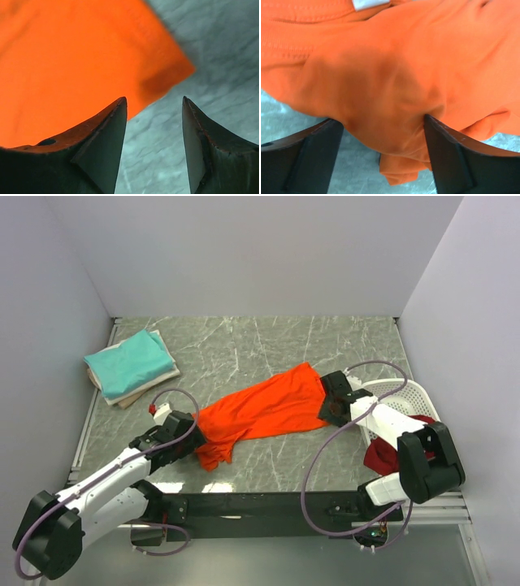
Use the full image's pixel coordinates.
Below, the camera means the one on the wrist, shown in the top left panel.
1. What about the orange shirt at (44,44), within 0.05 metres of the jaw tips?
No.
